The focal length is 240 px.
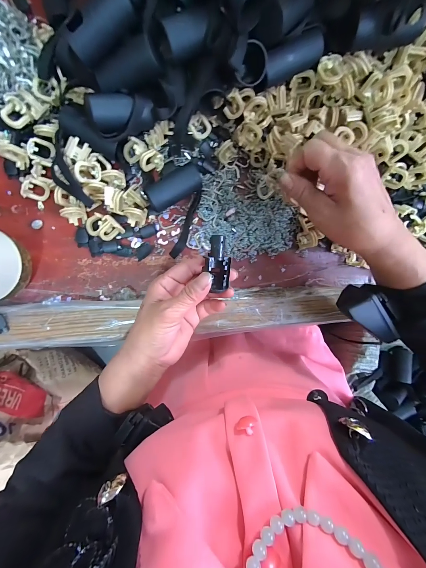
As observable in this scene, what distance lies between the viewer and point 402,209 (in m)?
0.291

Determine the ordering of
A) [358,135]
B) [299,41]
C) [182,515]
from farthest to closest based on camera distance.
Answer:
[358,135]
[299,41]
[182,515]

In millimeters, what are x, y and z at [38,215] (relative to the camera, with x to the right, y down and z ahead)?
(-197, -77, 275)

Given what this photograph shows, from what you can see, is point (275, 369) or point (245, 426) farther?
point (275, 369)

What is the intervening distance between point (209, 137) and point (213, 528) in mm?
339

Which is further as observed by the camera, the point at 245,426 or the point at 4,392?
the point at 4,392

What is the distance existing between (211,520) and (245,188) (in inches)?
11.95

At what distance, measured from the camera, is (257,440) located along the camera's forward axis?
0.521 ft

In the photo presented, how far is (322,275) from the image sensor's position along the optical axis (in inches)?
12.70

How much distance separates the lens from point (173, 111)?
0.242 metres

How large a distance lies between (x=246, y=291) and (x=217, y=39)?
24.0 cm

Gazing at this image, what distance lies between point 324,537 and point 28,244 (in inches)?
13.71

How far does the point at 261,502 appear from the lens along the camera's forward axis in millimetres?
138

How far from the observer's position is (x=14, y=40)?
0.828ft

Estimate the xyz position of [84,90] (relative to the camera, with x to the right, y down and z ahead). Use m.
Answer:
(-0.134, -0.203, 0.256)

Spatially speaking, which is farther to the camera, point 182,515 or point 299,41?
point 299,41

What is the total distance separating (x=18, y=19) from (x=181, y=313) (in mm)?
354

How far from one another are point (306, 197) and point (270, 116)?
12.6 cm

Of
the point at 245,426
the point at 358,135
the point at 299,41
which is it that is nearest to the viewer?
the point at 245,426

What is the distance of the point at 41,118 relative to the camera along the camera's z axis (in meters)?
0.260

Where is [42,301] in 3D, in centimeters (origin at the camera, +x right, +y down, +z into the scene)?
(-19.2, 2.0, 27.5)

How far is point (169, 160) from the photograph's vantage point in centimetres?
29.0

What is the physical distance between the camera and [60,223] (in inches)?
10.93
